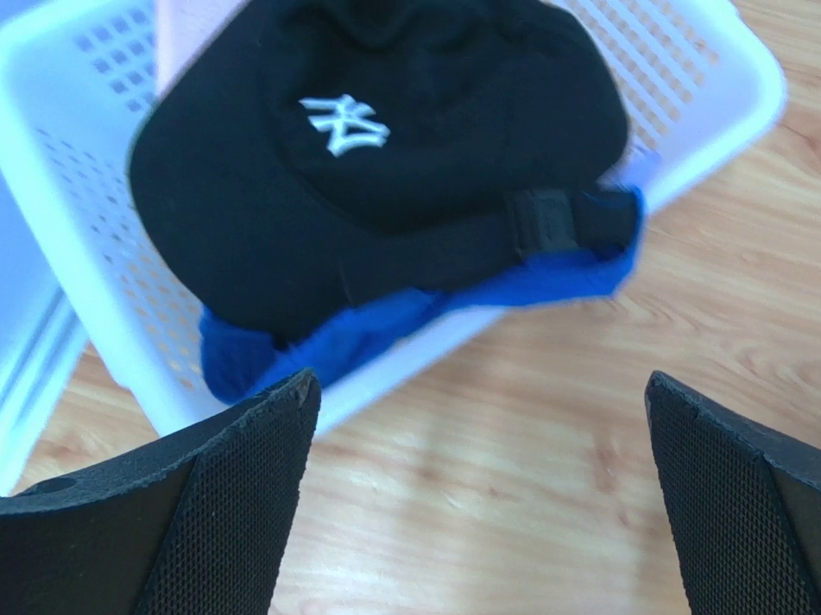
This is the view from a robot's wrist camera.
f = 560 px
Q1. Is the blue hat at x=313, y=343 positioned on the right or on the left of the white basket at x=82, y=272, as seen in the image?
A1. right

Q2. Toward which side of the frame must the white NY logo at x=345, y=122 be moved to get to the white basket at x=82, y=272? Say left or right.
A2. left

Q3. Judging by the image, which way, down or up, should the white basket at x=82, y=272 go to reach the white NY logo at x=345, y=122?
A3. up

